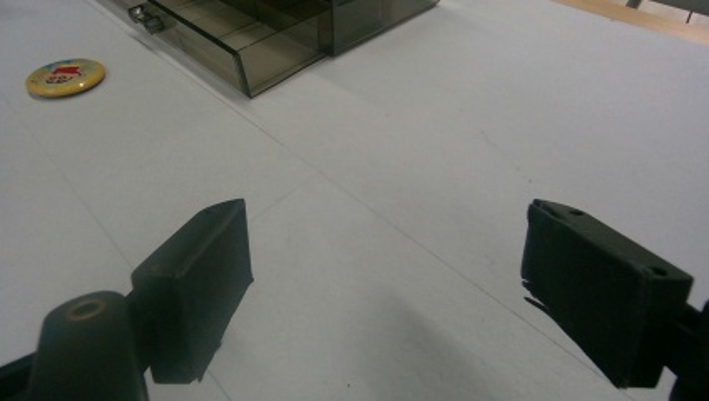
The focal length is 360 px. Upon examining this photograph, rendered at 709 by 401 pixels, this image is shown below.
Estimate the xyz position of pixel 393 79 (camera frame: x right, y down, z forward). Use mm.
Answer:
(27, -81, 240)

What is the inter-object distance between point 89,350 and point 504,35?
31.6 centimetres

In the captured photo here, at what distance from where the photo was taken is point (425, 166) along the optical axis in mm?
191

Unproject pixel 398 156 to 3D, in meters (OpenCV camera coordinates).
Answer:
(0.025, -0.024, 0.195)

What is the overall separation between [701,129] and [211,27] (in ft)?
1.11

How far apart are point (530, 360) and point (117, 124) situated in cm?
23.7

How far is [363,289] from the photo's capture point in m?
0.15

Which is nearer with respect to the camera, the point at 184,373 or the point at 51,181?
the point at 184,373

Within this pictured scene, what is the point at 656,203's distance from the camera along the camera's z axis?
0.588 ft

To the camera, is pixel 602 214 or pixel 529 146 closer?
pixel 602 214

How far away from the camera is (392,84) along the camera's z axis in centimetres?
23.7

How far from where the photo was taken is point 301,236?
162mm

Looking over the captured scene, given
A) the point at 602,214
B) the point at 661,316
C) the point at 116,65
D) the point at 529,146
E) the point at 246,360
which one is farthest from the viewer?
the point at 116,65

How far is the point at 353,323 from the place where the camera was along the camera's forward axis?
0.14 metres

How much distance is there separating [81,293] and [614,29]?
1.298 feet

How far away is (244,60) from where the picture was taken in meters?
0.21

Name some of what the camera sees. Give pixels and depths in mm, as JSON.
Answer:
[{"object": "badge", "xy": [66, 79], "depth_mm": 225}]

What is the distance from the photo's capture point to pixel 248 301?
0.14 meters
